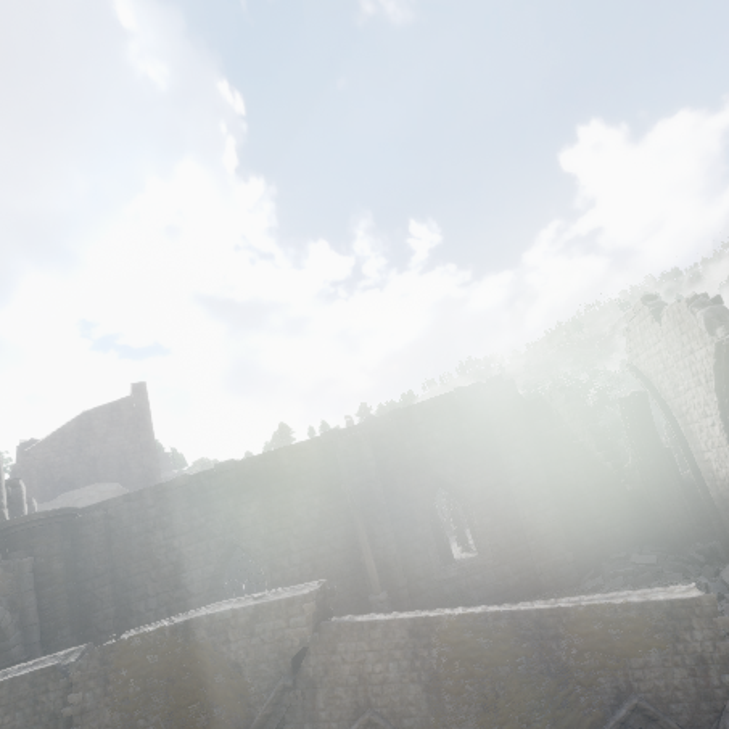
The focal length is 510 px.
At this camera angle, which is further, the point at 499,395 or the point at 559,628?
the point at 499,395

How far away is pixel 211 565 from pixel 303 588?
10438 mm

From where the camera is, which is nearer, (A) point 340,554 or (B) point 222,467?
(A) point 340,554

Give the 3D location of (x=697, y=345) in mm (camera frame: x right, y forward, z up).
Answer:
(7974, 11408, 429)

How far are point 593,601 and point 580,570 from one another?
31.2 ft

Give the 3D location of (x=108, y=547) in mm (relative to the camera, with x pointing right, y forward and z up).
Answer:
(-8667, 19180, -6360)

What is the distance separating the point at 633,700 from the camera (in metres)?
7.25

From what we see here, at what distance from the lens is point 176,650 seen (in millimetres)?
9141

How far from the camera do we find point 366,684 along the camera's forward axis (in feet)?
27.2

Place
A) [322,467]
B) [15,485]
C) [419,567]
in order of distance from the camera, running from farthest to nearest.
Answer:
[15,485]
[322,467]
[419,567]

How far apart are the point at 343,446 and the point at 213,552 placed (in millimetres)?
5688

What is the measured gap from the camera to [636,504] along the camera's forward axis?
16894mm

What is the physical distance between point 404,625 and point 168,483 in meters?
13.6

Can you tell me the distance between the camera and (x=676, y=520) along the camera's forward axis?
51.5ft

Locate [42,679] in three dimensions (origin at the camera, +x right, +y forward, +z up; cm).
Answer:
(-555, 995, -555)

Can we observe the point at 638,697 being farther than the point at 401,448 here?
No

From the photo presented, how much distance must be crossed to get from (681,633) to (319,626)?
5650 millimetres

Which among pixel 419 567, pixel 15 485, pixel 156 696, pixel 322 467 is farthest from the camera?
pixel 15 485

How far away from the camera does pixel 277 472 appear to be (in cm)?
1906

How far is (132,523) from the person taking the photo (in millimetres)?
19425

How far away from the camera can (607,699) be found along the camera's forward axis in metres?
7.45

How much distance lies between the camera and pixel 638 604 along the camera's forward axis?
24.9ft

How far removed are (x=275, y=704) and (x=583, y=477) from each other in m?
12.8
